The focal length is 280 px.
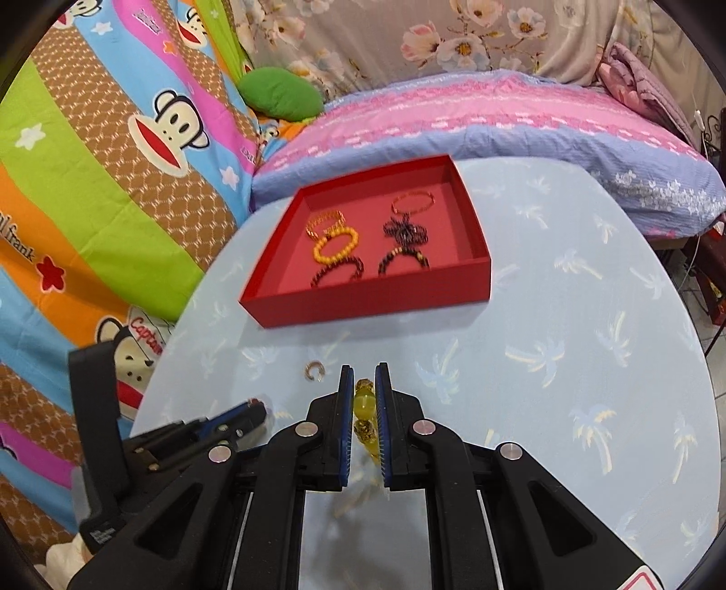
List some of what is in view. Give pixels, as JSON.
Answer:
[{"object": "colourful cartoon blanket", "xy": [91, 182]}, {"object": "yellow bead bracelet", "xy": [363, 404]}]

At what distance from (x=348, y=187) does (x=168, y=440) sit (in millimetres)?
399

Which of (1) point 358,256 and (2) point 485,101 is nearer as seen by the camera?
(1) point 358,256

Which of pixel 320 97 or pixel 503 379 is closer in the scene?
pixel 503 379

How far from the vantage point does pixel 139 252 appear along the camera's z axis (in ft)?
1.13

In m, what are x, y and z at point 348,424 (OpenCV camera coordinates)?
(-0.005, 0.036, 0.080)

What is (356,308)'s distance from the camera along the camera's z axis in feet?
0.85

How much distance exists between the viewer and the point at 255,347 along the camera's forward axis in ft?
0.96

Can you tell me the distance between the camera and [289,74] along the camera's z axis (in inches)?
30.95

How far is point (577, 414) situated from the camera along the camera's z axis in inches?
5.82

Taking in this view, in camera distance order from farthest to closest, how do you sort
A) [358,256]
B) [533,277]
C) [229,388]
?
1. [358,256]
2. [229,388]
3. [533,277]

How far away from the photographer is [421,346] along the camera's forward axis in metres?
0.23

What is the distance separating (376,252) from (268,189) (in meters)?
0.40

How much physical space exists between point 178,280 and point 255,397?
0.976 ft

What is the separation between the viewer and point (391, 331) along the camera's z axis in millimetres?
250

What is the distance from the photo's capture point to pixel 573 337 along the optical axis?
0.602ft

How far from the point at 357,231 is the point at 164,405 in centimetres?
34.7

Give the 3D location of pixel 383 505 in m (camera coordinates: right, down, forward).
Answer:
(0.013, 0.138, 0.159)
